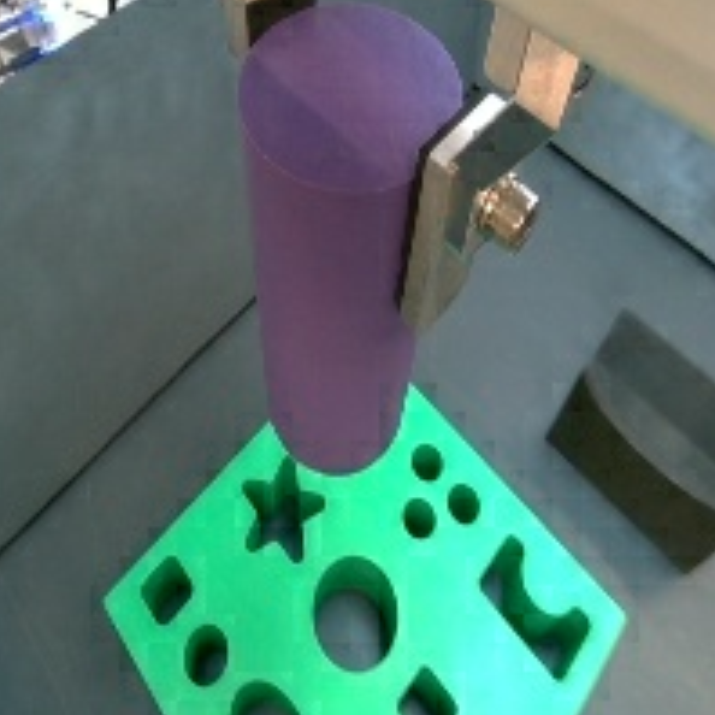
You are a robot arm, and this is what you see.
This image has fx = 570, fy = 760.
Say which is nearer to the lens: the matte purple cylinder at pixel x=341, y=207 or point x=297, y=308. the matte purple cylinder at pixel x=341, y=207
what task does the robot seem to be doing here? peg-in-hole insertion
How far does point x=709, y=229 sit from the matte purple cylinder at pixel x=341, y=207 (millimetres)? 565 millimeters
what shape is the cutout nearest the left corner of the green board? It's a square with rounded corners.
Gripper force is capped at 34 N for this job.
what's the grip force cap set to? 34 N
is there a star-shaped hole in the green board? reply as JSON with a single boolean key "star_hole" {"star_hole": true}
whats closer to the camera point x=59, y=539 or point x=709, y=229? point x=59, y=539
